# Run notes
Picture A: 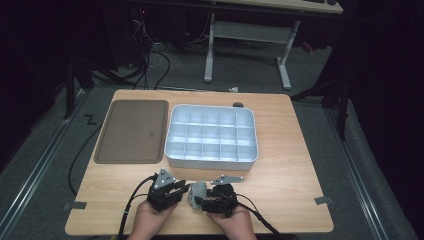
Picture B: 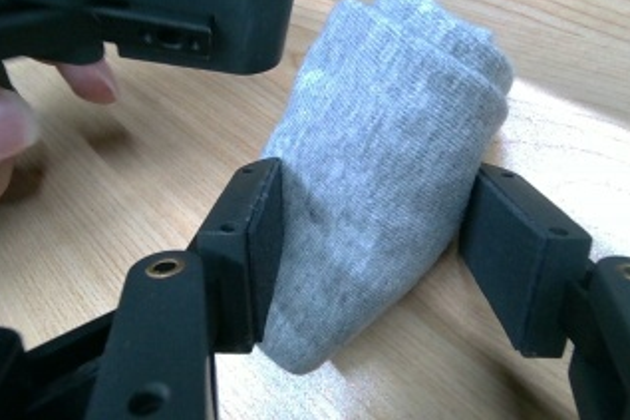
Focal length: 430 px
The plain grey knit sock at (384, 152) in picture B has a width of 4.2 cm.
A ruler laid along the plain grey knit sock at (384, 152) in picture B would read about 7.5 cm.
